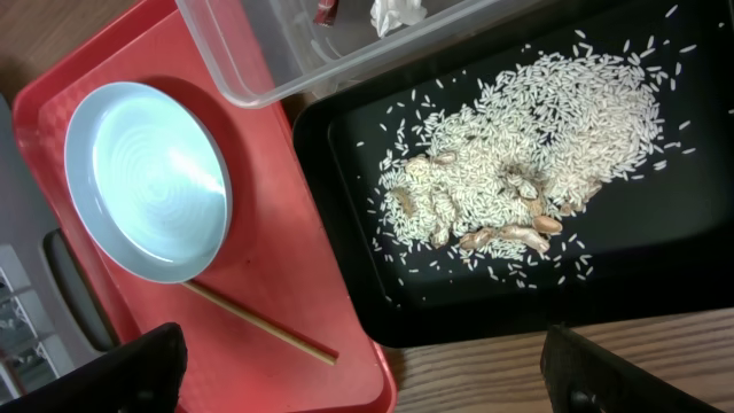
How far do I need to slide sideways to line up with the red tray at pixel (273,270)?
Options: right 3.3 inches | left 3.3 inches

left 3.3 inches

Checking alignment with the wooden chopstick: does the arm go left or right?
Options: right | left

left

How much does the wrist need to advance for the fingertips to be even with the wooden chopstick?
Options: 3.2 inches | 9.0 inches | 5.3 inches | 1.9 inches

9.0 inches

If the end effector travels 20 inches straight along where it's pointed, does it stop short of the red tray?
Options: No | Yes

No

